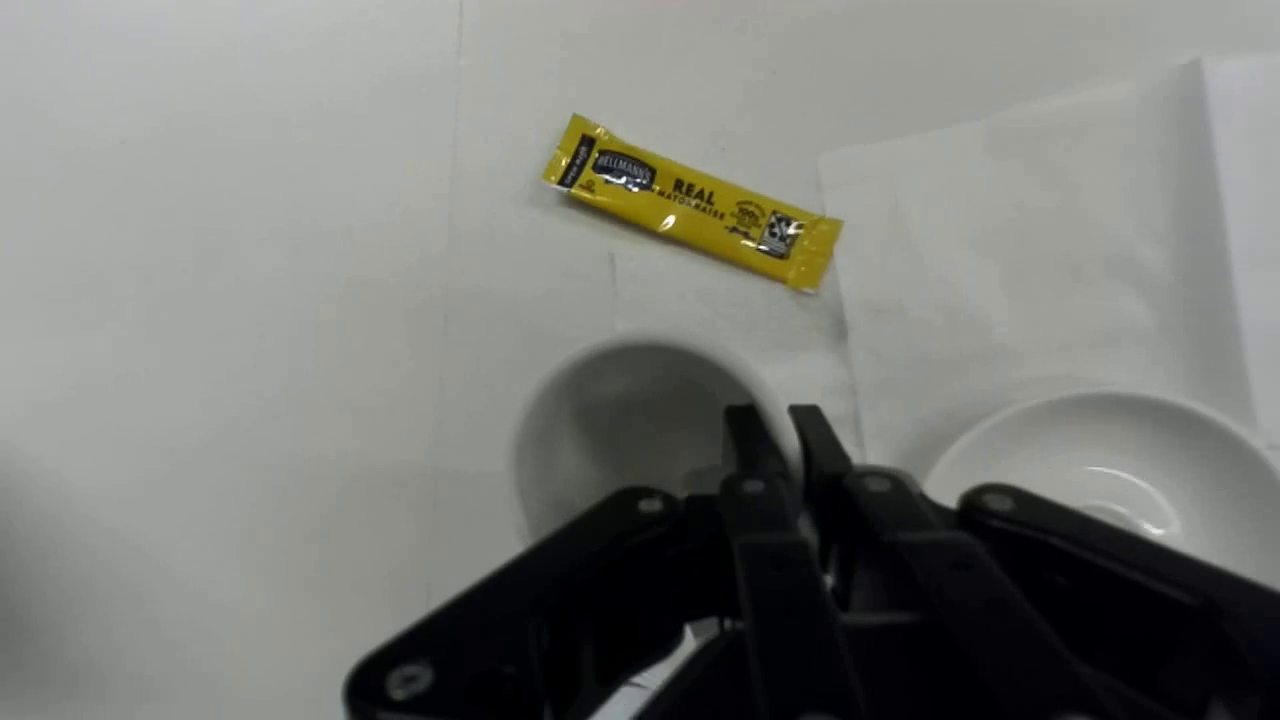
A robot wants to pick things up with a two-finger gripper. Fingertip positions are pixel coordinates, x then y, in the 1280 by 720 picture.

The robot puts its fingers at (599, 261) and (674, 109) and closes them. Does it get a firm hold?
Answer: Yes

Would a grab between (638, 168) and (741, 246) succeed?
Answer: No

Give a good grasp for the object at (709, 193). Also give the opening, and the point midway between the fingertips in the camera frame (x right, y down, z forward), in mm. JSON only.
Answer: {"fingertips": [[661, 268], [717, 144]], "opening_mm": 49, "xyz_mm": [16, -58, 271]}

